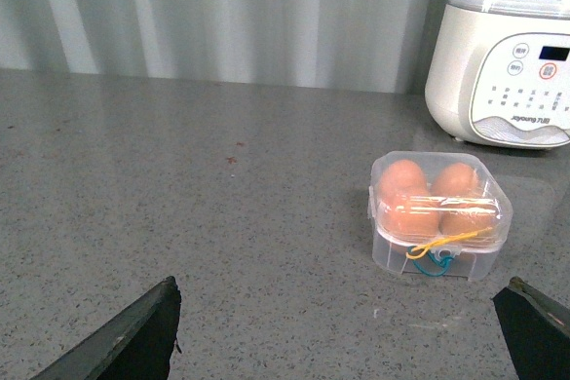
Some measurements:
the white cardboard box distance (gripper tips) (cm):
no white cardboard box visible
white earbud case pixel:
can't see any white earbud case
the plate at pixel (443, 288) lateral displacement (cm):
not in view
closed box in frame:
yes
